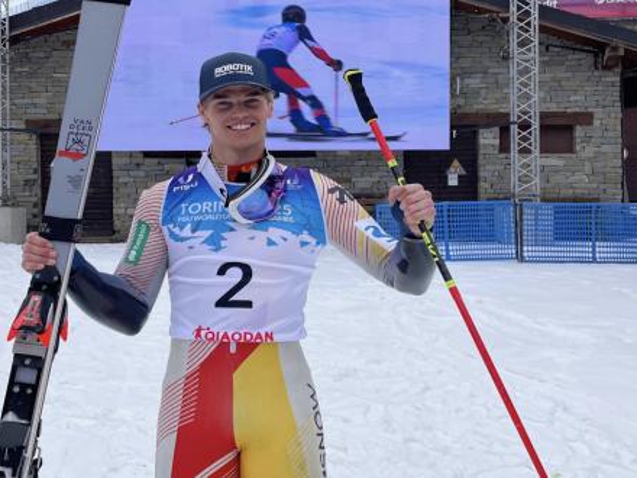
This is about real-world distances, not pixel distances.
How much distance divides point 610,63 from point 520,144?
2695 millimetres

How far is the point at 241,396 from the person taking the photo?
2.15m

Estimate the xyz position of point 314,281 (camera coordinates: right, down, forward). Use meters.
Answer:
(-0.05, 0.61, 10.70)

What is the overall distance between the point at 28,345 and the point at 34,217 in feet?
50.5

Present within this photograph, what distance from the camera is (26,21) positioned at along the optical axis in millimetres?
15088

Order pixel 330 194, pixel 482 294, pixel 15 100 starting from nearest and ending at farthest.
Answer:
pixel 330 194 → pixel 482 294 → pixel 15 100

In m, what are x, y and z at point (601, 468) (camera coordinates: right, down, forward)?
(1.56, 1.27, 4.18)

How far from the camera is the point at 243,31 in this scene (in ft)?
48.5

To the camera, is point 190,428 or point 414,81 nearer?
point 190,428

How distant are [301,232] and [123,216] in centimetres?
1480

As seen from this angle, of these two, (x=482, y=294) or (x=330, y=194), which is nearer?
(x=330, y=194)

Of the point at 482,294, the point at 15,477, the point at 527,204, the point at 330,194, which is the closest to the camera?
the point at 15,477

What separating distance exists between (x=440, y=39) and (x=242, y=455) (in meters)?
14.0

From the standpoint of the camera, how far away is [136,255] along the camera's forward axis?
7.40 ft

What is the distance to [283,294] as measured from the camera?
7.23 feet

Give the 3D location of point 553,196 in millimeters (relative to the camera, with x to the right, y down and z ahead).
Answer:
(5196, -944, 16704)

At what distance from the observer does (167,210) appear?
2.27 meters

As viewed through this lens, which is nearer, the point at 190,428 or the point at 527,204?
the point at 190,428

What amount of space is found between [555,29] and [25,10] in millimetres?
11162

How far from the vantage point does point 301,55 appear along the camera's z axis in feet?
48.8

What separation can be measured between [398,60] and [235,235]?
1349 centimetres

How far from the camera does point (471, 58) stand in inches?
656

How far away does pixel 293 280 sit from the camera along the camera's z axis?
7.33 ft
